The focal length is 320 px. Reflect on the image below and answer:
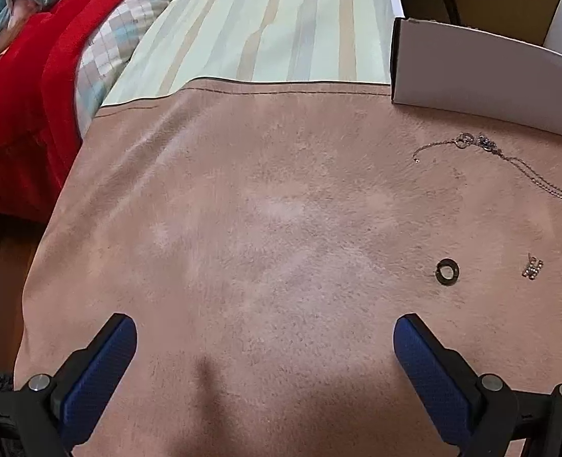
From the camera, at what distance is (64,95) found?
0.25 meters

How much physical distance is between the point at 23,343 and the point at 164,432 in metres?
0.15

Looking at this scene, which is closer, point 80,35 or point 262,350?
point 262,350

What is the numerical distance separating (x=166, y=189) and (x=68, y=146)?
0.631 feet

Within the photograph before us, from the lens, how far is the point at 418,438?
0.12 metres

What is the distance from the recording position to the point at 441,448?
116 mm

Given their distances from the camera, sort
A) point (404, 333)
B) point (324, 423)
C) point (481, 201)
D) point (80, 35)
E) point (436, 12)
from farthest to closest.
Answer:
point (80, 35), point (436, 12), point (481, 201), point (324, 423), point (404, 333)

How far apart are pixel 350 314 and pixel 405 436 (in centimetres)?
7.3

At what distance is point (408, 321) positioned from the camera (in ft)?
0.34

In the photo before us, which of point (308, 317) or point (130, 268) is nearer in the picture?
point (308, 317)

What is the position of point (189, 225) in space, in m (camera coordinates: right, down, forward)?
(-0.056, -0.002, 0.187)

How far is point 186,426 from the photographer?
142mm

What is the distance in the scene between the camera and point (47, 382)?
0.06 metres

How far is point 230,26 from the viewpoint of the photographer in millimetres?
265

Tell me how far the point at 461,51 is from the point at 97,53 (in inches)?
13.25

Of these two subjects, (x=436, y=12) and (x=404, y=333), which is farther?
(x=436, y=12)

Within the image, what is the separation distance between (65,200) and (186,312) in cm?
15.3

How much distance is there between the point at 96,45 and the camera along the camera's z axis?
0.848ft

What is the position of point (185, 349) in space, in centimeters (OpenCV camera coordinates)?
(-5.2, 6.7, 15.9)

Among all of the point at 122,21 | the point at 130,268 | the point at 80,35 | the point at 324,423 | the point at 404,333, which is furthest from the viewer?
the point at 122,21

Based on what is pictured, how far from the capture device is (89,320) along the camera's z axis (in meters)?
0.17

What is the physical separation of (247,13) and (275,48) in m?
0.09

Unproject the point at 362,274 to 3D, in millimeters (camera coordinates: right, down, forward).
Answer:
(43, 24, 159)
